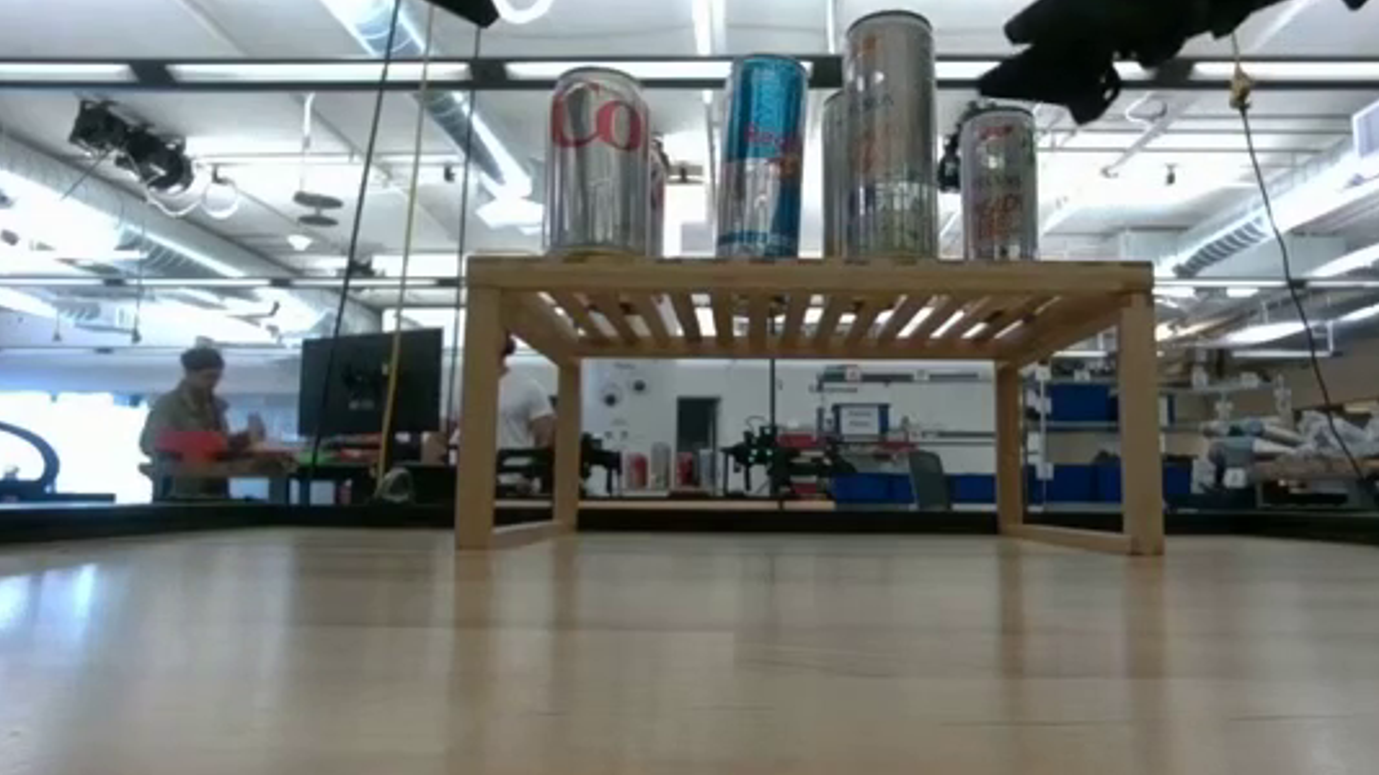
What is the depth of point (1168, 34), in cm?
45.7
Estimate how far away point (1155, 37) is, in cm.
46.9
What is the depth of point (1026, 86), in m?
0.483
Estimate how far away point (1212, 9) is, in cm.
43.2
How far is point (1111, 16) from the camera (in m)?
0.412
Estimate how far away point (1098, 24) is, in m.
0.414
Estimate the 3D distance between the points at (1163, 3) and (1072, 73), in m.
0.086
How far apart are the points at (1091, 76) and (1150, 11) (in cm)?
8.5
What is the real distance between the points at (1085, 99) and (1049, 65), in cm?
3.0
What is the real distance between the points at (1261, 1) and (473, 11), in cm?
40.9
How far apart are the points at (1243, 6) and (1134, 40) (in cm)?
5.3
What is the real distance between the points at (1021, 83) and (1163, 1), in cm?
8.9
